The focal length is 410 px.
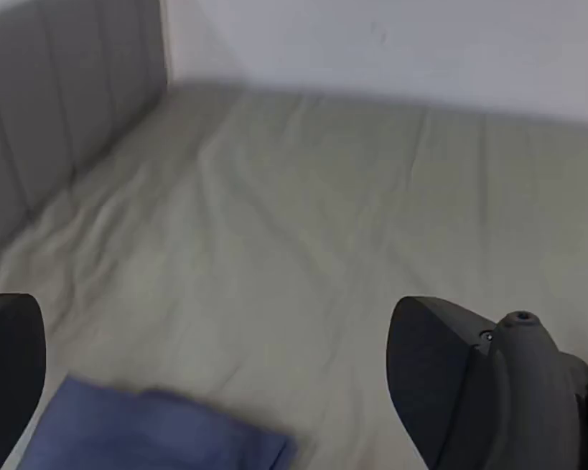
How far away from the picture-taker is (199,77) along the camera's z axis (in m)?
1.10

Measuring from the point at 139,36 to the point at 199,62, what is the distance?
0.850ft

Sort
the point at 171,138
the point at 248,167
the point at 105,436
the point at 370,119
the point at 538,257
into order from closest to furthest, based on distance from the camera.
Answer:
1. the point at 105,436
2. the point at 538,257
3. the point at 248,167
4. the point at 171,138
5. the point at 370,119

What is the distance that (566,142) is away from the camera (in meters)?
0.91

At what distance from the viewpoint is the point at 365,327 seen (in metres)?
0.54

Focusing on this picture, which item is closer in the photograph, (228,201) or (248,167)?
(228,201)

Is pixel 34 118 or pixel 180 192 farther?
pixel 180 192

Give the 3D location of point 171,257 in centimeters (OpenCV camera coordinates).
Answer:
(-18.1, 3.9, 60.1)

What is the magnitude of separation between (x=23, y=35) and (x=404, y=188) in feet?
2.36

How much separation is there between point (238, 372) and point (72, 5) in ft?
2.20

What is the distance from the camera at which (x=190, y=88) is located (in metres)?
1.04

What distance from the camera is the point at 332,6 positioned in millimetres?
917

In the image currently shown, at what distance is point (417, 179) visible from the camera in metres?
0.78

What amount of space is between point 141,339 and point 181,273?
0.12 m

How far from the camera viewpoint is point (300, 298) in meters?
0.57

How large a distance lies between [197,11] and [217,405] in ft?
3.18

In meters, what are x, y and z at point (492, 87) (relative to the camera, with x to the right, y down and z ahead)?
(0.563, -0.363, 1.005)

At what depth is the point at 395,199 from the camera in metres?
0.73

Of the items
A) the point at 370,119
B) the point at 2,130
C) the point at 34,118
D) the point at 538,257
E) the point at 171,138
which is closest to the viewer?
the point at 2,130

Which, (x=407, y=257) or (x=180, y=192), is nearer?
(x=407, y=257)

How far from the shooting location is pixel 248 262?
23.91 inches

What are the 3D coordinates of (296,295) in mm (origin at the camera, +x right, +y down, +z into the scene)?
(4, 85, 572)

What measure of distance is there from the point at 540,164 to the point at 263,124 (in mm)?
652
